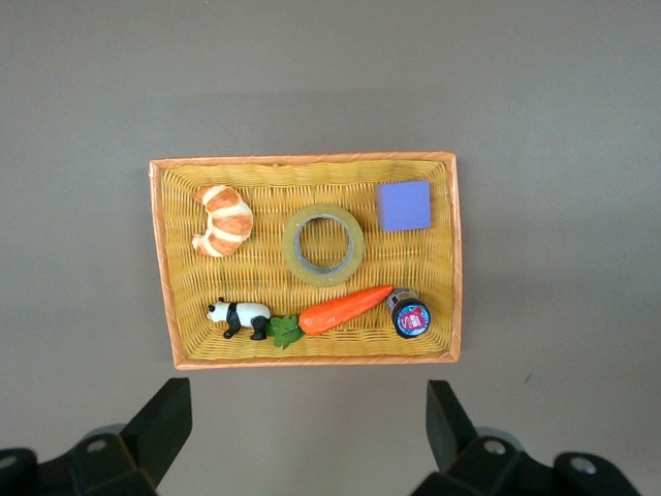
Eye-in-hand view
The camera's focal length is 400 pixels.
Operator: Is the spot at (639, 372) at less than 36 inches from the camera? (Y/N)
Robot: Y
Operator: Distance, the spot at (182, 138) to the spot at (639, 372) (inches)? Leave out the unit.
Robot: 30.8
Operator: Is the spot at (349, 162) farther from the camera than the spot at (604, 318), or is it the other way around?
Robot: spot at (604, 318)
